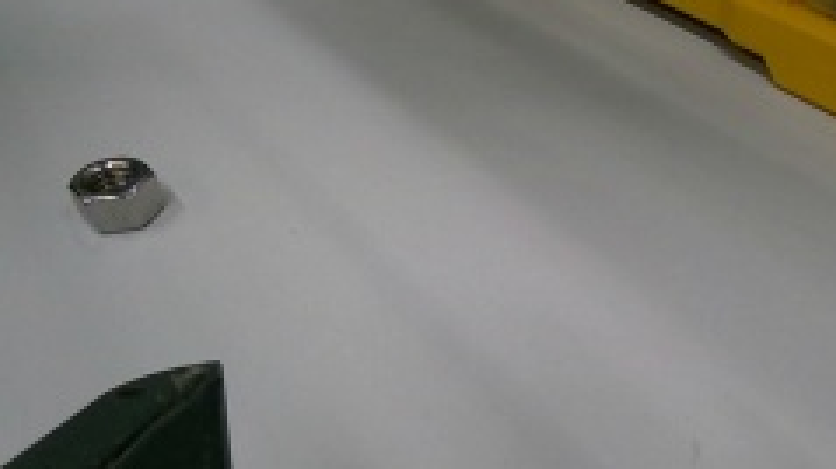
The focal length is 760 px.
Which way, right or left, should the nut at pixel (117, 190) be shifted to be centred horizontally in the image?
=> right
Is the nut at pixel (117, 190) too wide relative to a 0.0099 metres gripper opening?
=> yep
